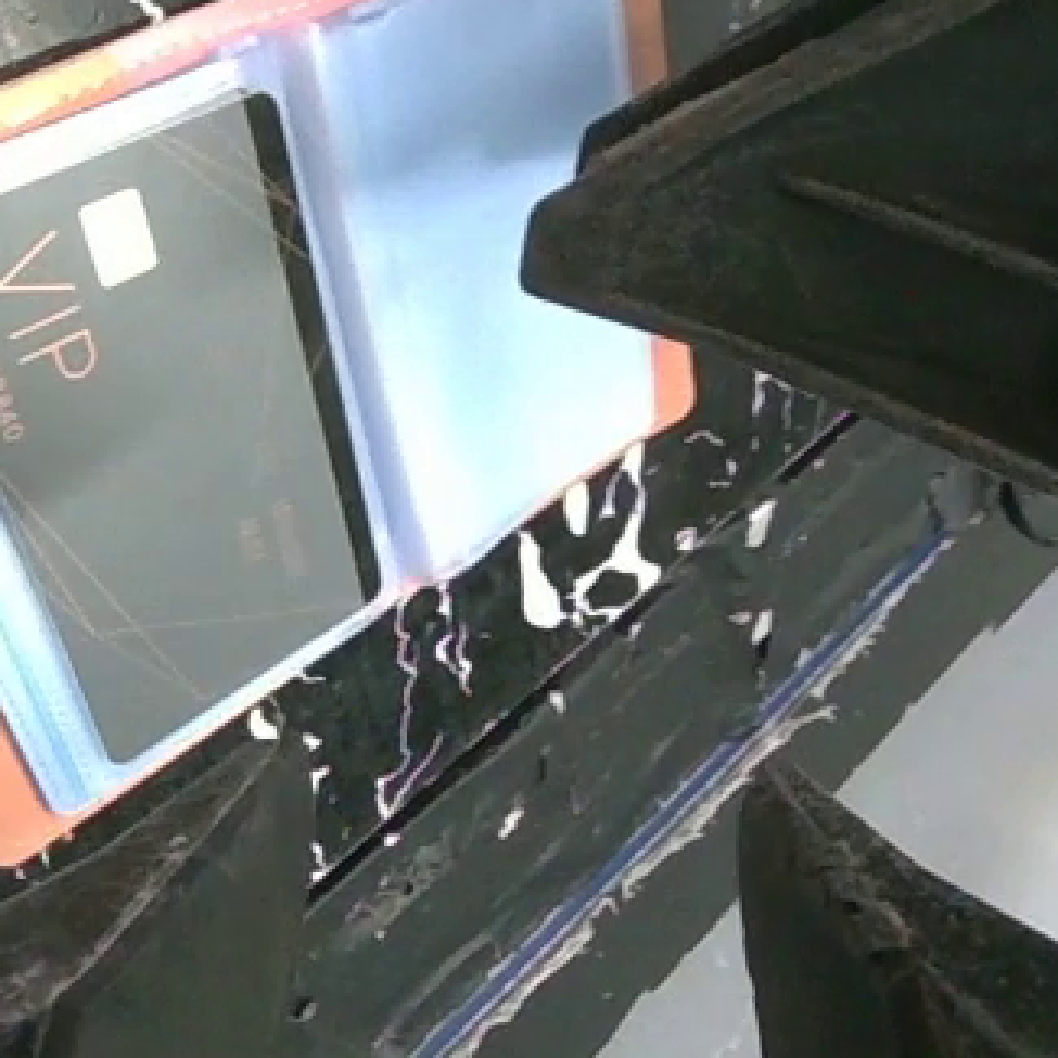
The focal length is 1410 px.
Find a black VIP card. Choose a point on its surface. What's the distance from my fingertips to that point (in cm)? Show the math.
Where the fingertips would meet: at (512, 758), depth ≈ 14.9 cm
Black VIP card: at (115, 291), depth ≈ 18.1 cm
Forward = object depth - fingertip depth = 18.1 - 14.9 = 3.2 cm
Right of the fingertips ≈ -5.2 cm
Down from the fingertips ≈ -5.6 cm
Straight-line distance = √(forward² + right² + down²) = √(3.2² + (-5.2)² + (-5.6)²) = 8.3 cm
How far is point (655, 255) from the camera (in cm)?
18.0
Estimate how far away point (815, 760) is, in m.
0.407
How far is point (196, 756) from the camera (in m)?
0.232
